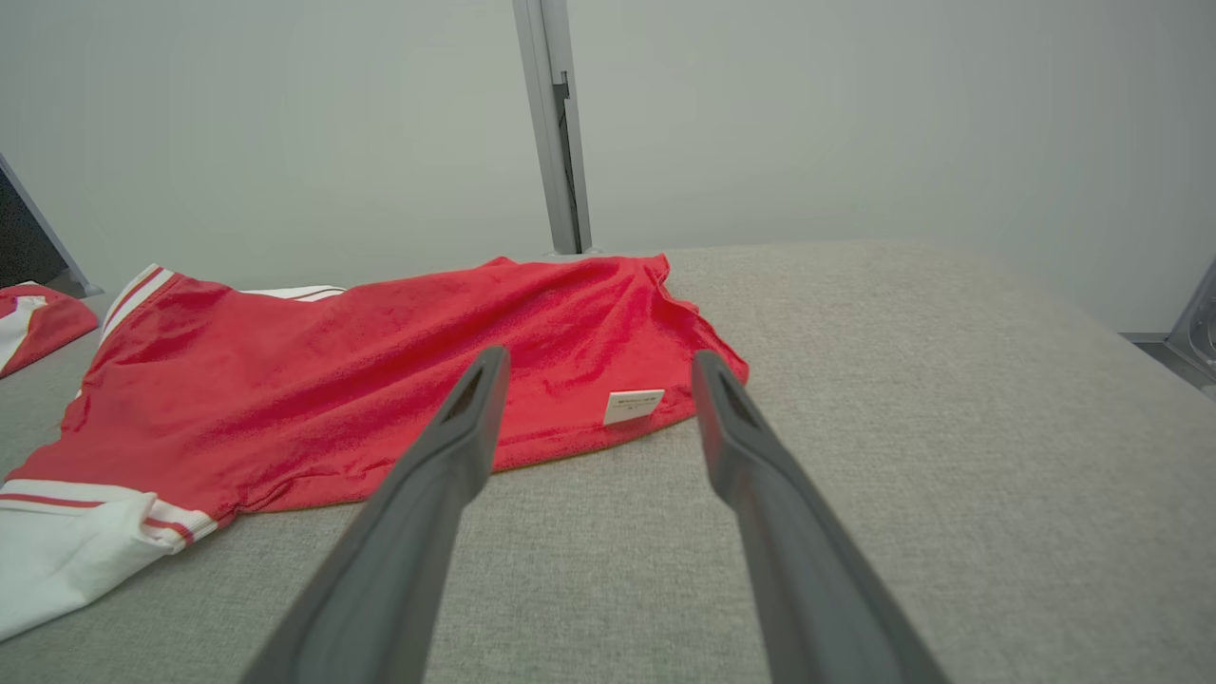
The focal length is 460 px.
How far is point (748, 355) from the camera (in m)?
0.282
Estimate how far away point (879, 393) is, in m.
0.248
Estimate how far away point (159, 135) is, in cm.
70.4
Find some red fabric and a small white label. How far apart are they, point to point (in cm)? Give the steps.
Red fabric: at (259, 400), depth ≈ 24.7 cm
Small white label: at (631, 405), depth ≈ 22.2 cm
Difference in the image plane ≈ 19.9 cm
Depth difference = 24.7 − 22.2 = 2.5 cm
Total distance = √(difference in the image plane² + depth difference²) = √(19.9² + 2.5²) = 20.1 cm
